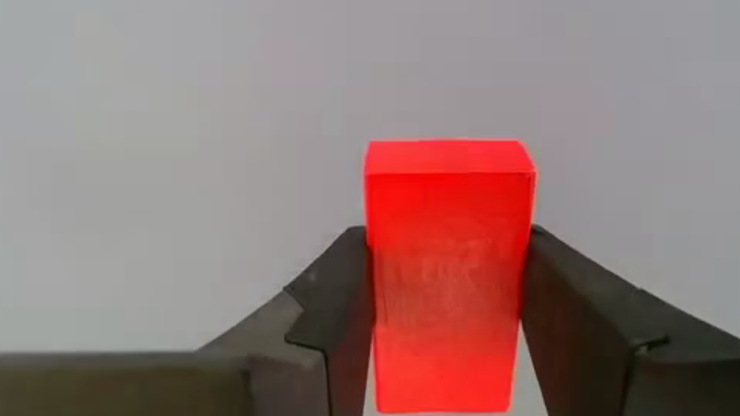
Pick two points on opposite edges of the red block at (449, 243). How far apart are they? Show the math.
Physical size ≈ 5.9 cm
Opposite edges: (449, 140), (449, 413)
Apparent size = 413 − 140 = 273 px
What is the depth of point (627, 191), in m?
0.172
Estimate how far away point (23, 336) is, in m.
0.167
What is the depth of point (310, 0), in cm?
17.3
